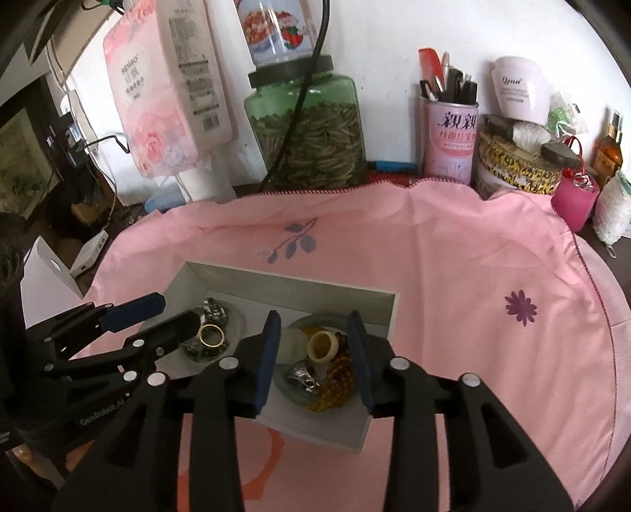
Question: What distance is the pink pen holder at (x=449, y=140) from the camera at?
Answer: 188 millimeters.

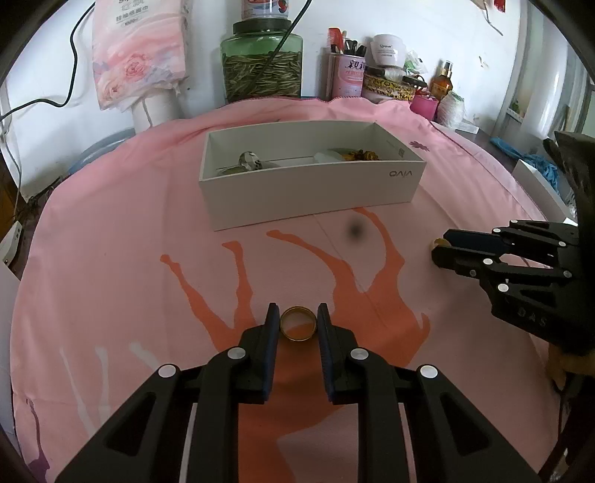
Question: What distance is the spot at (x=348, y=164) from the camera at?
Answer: 151 millimeters.

